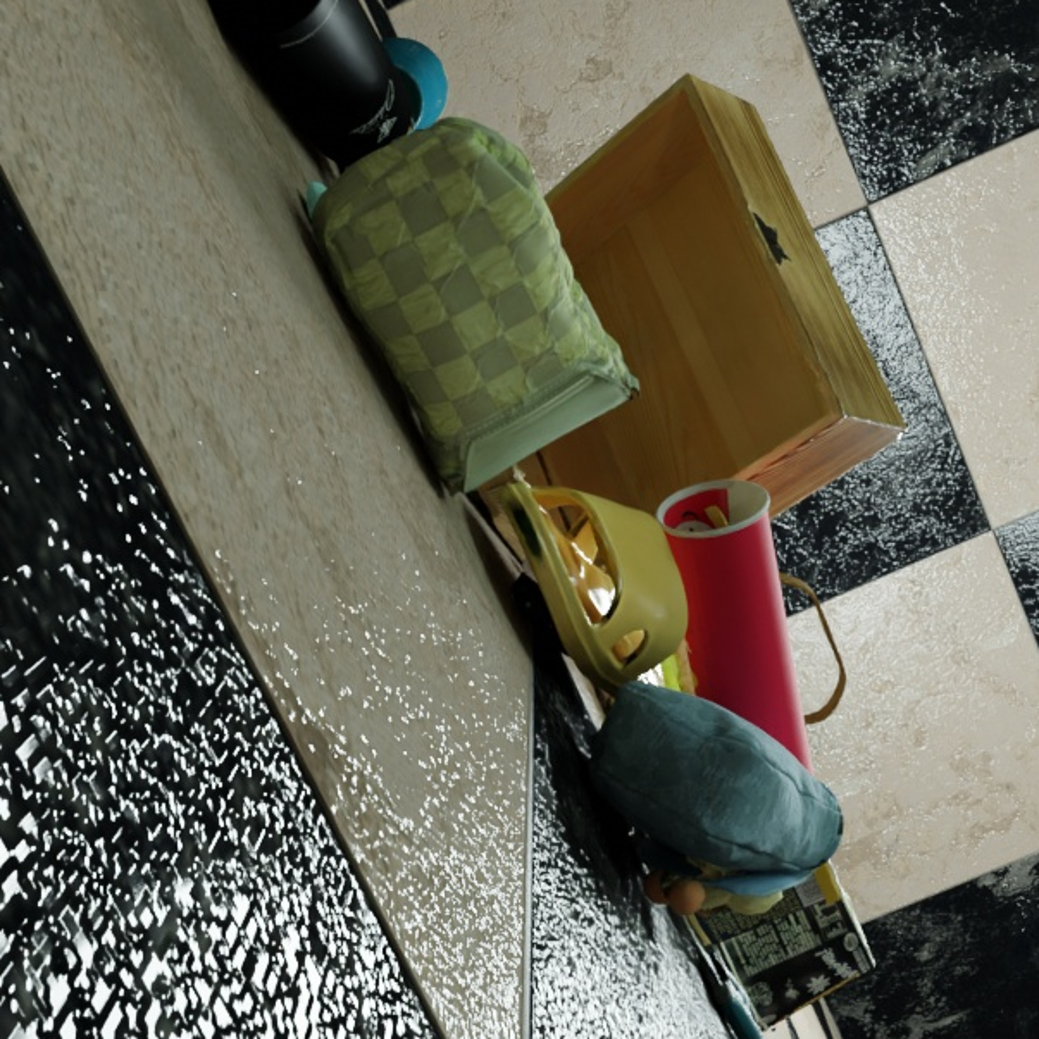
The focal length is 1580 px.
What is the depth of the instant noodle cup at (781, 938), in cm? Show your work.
Opposite edges: (715, 954), (846, 893)
True size parallel to the image plane ≈ 12.1 cm
Size in the image = √((846 − 715)² + (954 − 893)²) = 145 px
Depth = focal length × true size ÷ size in the image = 1580 × 12.1 ÷ 145 = 131.8 cm
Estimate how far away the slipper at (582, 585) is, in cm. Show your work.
Opposite edges: (503, 484), (613, 694)
True size parallel to the image plane ≈ 14.3 cm
Size in the image = √((613 − 503)² + (694 − 484)²) = 237 px
Depth = focal length × true size ÷ size in the image = 1580 × 14.3 ÷ 237 = 95.3 cm
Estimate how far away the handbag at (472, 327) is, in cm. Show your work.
Opposite edges: (388, 143), (549, 445)
True size parallel to the image plane ≈ 16.8 cm
Size in the image = √((549 − 388)² + (445 − 143)²) = 342 px
Depth = focal length × true size ÷ size in the image = 1580 × 16.8 ÷ 342 = 77.6 cm
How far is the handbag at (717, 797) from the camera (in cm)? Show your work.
Opposite edges: (614, 696), (810, 875)
True size parallel to the image plane ≈ 15.6 cm
Size in the image = √((810 − 614)² + (875 − 696)²) = 265 px
Depth = focal length × true size ÷ size in the image = 1580 × 15.6 ÷ 265 = 93.0 cm
